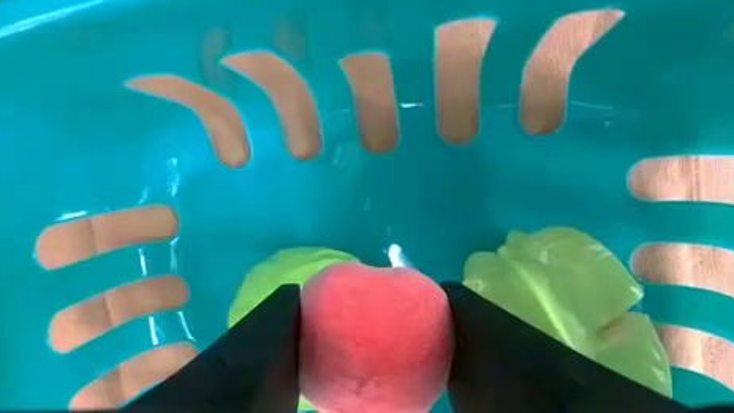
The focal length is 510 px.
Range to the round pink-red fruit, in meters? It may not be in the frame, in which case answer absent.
0.089
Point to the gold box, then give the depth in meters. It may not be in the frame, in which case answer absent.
absent
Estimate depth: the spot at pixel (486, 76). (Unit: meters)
0.154
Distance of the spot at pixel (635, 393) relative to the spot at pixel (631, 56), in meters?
0.099
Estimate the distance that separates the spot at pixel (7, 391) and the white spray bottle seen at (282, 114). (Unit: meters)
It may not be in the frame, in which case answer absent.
absent
